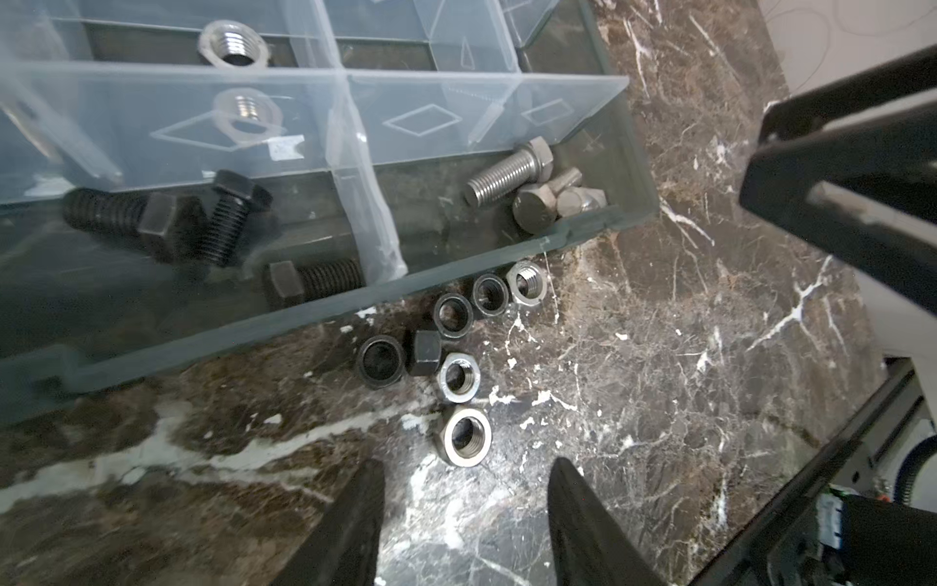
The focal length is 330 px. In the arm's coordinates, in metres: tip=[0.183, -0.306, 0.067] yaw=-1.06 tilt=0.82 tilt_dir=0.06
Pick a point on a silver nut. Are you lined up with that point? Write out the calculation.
Silver nut: pixel (463, 436)
Spot straight below the gripper: (405, 447)
Error right in the picture ≈ 0.028 m
Error up in the picture ≈ 0.003 m
Picture right, in the arm's axes = (cos(yaw), sin(yaw)) = (cos(-1.06), sin(-1.06)) = (0.489, -0.872)
Picture up, in the arm's axes = (-sin(yaw), cos(yaw)) = (0.872, 0.489)
Move = error right · picture right + error up · picture up = 0.028 · (0.489, -0.872) + 0.003 · (0.872, 0.489) = (0.016, -0.023) m
Target = tip + move = (0.183, -0.306) + (0.016, -0.023) = (0.199, -0.329) m
Length of the move = √(0.016² + (-0.023)²) = 0.028 m
Lined up (within 0.02 m)? 0.028 ≥ 0.02, so no
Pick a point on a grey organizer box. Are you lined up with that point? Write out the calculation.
Grey organizer box: pixel (109, 318)
Spot straight below the gripper: (405, 447)
Error right in the picture ≈ -0.106 m
Error up in the picture ≈ 0.046 m
Picture right, in the arm's axes = (cos(yaw), sin(yaw)) = (cos(-1.06), sin(-1.06)) = (0.489, -0.872)
Picture up, in the arm's axes = (-sin(yaw), cos(yaw)) = (0.872, 0.489)
Move = error right · picture right + error up · picture up = -0.106 · (0.489, -0.872) + 0.046 · (0.872, 0.489) = (-0.012, 0.115) m
Target = tip + move = (0.183, -0.306) + (-0.012, 0.115) = (0.171, -0.191) m
Length of the move = √((-0.012)² + 0.115²) = 0.116 m
Lined up (within 0.02 m)? 0.116 ≥ 0.02, so no
